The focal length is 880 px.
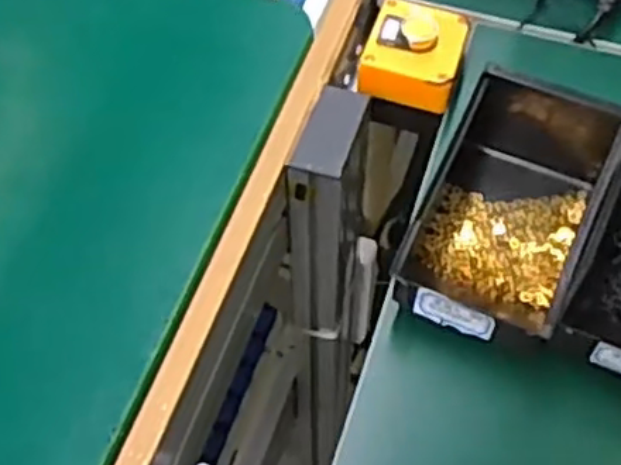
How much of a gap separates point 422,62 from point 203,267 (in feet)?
0.78

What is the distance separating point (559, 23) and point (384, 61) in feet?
0.59

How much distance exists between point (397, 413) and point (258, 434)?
0.36m

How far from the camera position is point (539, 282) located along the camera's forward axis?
1.915 feet

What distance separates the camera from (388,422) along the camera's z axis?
541 mm

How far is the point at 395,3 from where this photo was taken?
0.70 metres

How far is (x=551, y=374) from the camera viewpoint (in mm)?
538

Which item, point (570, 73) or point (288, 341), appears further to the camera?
point (288, 341)

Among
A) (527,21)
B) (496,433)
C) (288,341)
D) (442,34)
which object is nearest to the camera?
(496,433)

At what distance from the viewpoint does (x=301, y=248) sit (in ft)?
2.27

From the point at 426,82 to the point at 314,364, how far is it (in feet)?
1.05

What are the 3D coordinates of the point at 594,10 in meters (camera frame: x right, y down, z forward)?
(0.233, -0.182, 0.729)

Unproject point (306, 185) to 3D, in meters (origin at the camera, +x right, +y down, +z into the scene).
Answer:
(-0.003, -0.034, 0.628)

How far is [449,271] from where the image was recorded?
585 mm

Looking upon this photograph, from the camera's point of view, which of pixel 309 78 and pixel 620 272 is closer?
pixel 620 272

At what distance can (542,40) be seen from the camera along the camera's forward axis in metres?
0.72

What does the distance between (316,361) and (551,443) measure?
0.34 meters

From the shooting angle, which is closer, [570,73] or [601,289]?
[601,289]

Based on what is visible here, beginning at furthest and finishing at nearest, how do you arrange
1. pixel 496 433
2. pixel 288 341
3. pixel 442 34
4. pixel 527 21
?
pixel 288 341, pixel 527 21, pixel 442 34, pixel 496 433

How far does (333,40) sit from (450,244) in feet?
0.64

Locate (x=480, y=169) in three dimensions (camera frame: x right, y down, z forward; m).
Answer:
(0.124, -0.046, 0.645)

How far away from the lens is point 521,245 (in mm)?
603

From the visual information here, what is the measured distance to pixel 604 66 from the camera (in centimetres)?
69.9
